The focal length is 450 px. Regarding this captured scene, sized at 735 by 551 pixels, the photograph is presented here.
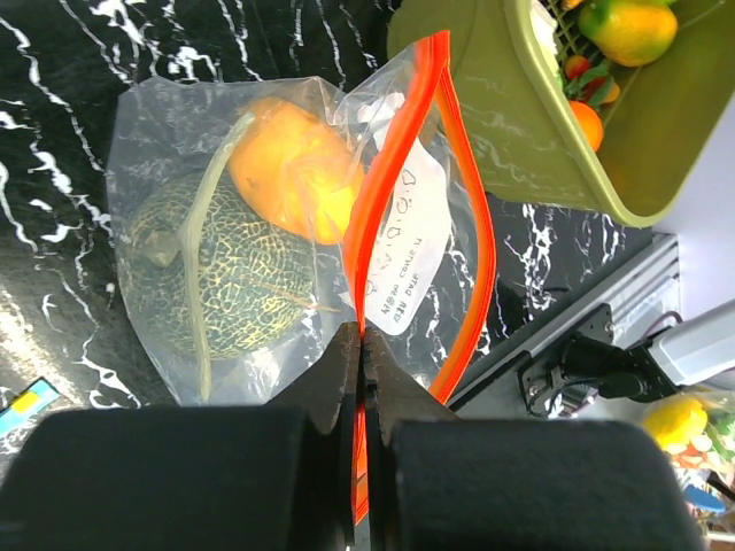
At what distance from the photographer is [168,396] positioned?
0.35m

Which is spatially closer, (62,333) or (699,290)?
(62,333)

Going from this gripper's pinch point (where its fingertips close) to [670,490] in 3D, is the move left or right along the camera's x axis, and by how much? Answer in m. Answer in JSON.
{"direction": "right", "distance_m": 0.024}

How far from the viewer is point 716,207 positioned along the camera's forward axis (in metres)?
0.68

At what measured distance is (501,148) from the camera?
1.239 ft

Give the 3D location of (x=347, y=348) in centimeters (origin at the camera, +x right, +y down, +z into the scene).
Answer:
(-0.6, 1.8, 11.9)

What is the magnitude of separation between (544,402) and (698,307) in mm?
397

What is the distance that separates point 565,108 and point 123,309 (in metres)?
0.34

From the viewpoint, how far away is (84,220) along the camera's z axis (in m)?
0.30

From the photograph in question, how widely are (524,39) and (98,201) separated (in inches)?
11.66

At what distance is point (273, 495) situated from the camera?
34mm

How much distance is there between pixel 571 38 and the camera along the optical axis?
49.0 centimetres

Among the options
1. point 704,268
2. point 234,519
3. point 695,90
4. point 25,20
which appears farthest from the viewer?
point 704,268

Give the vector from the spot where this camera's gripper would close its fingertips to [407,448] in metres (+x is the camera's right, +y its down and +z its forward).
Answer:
(0.005, -0.006, -0.113)

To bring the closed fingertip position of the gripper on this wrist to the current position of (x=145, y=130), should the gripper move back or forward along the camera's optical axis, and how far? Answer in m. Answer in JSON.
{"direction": "forward", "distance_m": 0.164}

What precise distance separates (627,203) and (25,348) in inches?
19.19

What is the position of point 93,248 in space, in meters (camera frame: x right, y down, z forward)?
(-0.192, -0.022, 0.310)

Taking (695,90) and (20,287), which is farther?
(695,90)

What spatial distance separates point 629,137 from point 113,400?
20.97 inches

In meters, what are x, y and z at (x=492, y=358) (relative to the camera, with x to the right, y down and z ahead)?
(0.152, 0.098, 0.555)

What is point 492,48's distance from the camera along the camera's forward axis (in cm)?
29.3

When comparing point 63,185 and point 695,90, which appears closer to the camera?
point 63,185

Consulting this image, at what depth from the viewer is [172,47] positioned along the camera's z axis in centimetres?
31.4

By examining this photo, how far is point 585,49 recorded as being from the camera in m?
0.50

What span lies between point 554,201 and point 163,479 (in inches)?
16.21

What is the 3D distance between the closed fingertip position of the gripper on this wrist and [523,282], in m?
0.45

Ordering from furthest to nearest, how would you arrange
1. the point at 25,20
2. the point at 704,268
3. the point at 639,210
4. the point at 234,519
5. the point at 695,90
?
the point at 704,268, the point at 695,90, the point at 639,210, the point at 25,20, the point at 234,519
